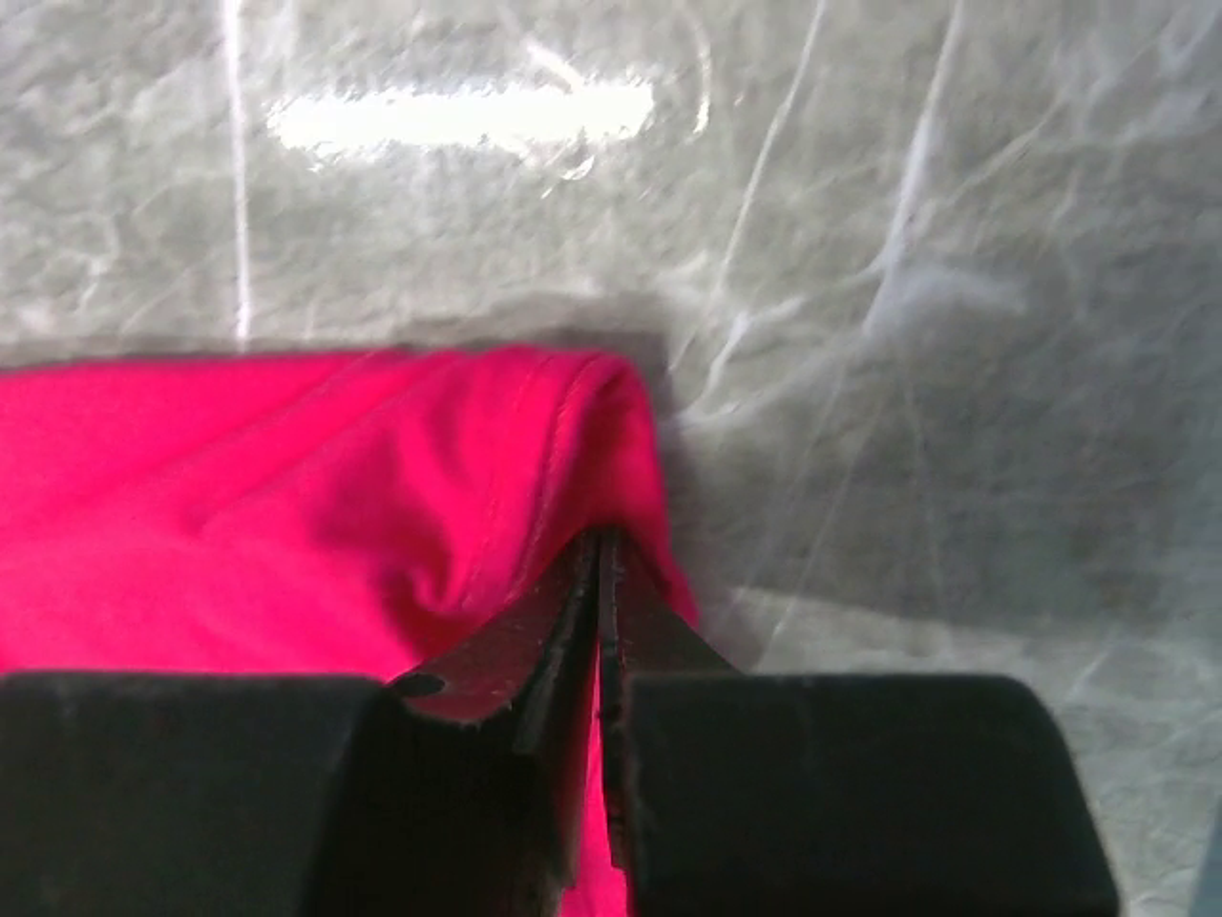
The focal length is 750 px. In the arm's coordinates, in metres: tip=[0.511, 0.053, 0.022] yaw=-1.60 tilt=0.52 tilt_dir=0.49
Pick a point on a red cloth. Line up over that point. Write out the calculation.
Red cloth: at (333, 511)
Spot straight below the gripper: (605, 537)
Gap right in the image ≈ -0.054 m
Gap up in the image ≈ 0.004 m
Image right, in the arm's axes = (cos(yaw), sin(yaw)) = (cos(-1.60), sin(-1.60)) = (-0.029, -1.000)
Image up, in the arm's axes = (-sin(yaw), cos(yaw)) = (1.000, -0.029)
Move = gap right * image right + gap up * image up = -0.054 * (-0.029, -1.000) + 0.004 * (1.000, -0.029) = (0.006, 0.054) m
Goal = tip + move = (0.511, 0.053) + (0.006, 0.054) = (0.517, 0.107) m
Distance to move = sqrt(0.006^2 + 0.054^2) = 0.054 m
Lined up before moving (within 0.02 m)? 0.054 >= 0.02, so no
